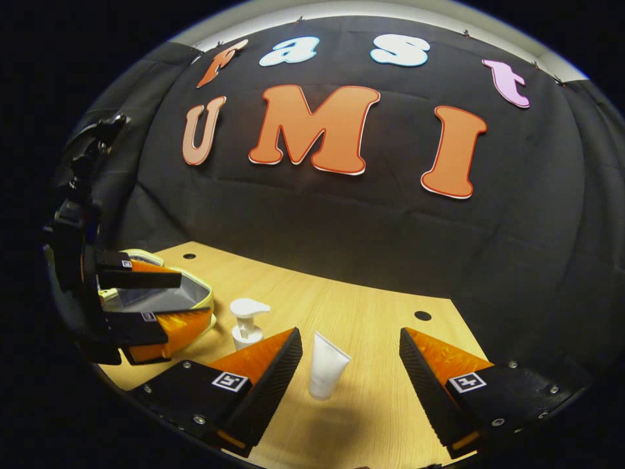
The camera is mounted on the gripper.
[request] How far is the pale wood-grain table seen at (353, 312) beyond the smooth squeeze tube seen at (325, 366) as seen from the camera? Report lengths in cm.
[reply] The gap is 28.4 cm.
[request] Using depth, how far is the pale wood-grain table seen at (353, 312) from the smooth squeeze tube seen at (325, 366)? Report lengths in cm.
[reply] Roughly 30.3 cm.
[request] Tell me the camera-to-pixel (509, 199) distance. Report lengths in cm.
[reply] 39.5 cm from the camera.
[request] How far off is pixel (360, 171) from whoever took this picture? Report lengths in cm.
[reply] Close to 50.8 cm.
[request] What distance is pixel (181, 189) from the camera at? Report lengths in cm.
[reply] Depth: 72.1 cm.
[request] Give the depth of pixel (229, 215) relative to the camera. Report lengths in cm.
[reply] Pixel (229, 215) sits about 68.7 cm away.
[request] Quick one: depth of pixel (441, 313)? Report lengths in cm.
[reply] It's 46.5 cm away.
